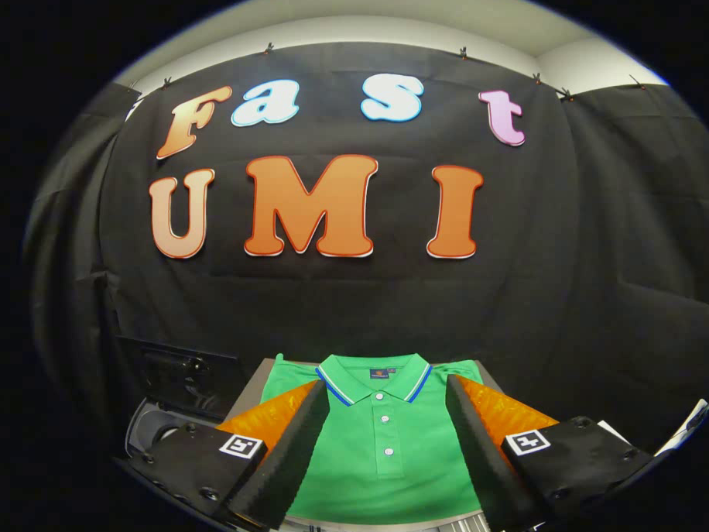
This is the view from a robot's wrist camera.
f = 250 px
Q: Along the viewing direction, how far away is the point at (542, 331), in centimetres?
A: It's about 76.6 centimetres away.
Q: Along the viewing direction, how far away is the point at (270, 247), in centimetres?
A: It's about 68.0 centimetres away.
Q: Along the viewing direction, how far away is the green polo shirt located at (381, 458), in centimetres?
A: It's about 19.8 centimetres away.
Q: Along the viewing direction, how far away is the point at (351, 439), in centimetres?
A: It's about 23.1 centimetres away.
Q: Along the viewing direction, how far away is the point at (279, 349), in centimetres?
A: It's about 75.0 centimetres away.
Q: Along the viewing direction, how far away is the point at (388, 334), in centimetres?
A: It's about 74.9 centimetres away.
